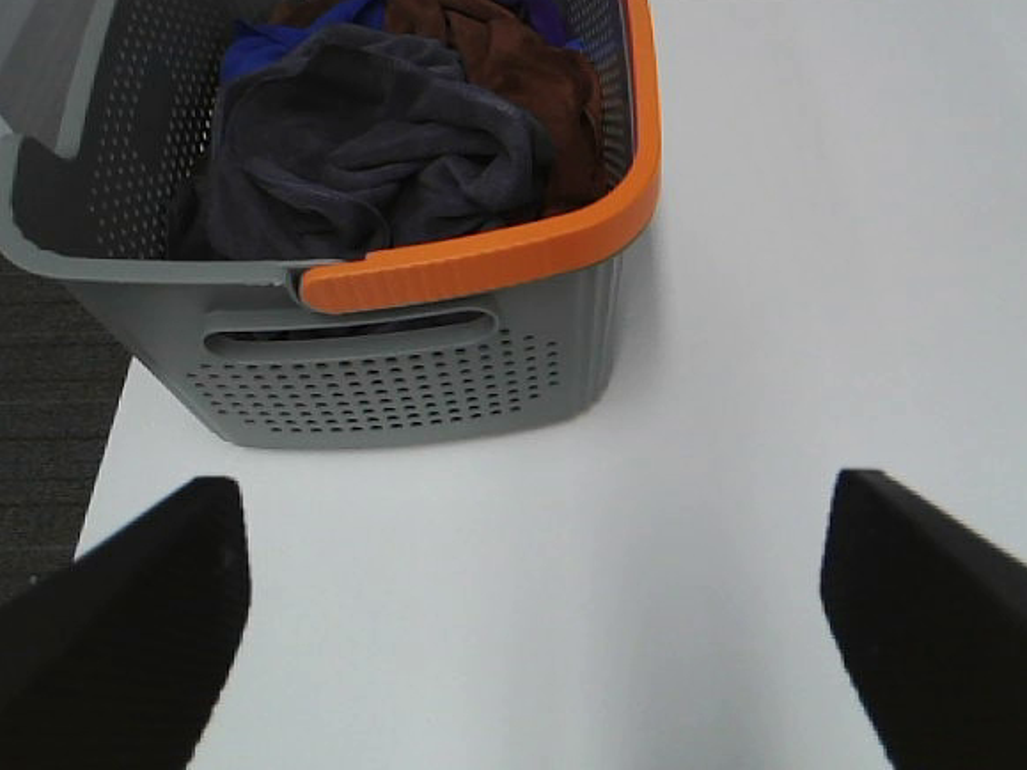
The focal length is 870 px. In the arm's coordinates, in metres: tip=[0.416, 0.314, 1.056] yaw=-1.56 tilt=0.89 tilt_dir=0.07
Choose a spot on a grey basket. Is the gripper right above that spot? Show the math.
Grey basket: at (414, 389)
Spot straight below the gripper: (571, 729)
Offset right in the image ≈ -0.068 m
Offset up in the image ≈ 0.134 m
Image right, in the arm's axes = (cos(yaw), sin(yaw)) = (cos(-1.56), sin(-1.56)) = (0.011, -1.000)
Image up, in the arm's axes = (-sin(yaw), cos(yaw)) = (1.000, 0.011)
Move = offset right × image right + offset up × image up = -0.068 × (0.011, -1.000) + 0.134 × (1.000, 0.011) = (0.133, 0.069) m
New position = tip + move = (0.416, 0.314) + (0.133, 0.069) = (0.549, 0.383) m
Distance to move = √(0.133² + 0.069²) = 0.150 m
Lined up (within 0.02 m)? 0.150 ≥ 0.02, so no
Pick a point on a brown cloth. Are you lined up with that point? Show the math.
Brown cloth: at (501, 54)
Spot straight below the gripper: (571, 729)
Offset right in the image ≈ -0.033 m
Offset up in the image ≈ 0.354 m
Image right, in the arm's axes = (cos(yaw), sin(yaw)) = (cos(-1.56), sin(-1.56)) = (0.011, -1.000)
Image up, in the arm's axes = (-sin(yaw), cos(yaw)) = (1.000, 0.011)
Move = offset right × image right + offset up × image up = -0.033 × (0.011, -1.000) + 0.354 × (1.000, 0.011) = (0.354, 0.037) m
New position = tip + move = (0.416, 0.314) + (0.354, 0.037) = (0.770, 0.351) m
Distance to move = √(0.354² + 0.037²) = 0.356 m
Lined up (within 0.02 m)? 0.356 ≥ 0.02, so no
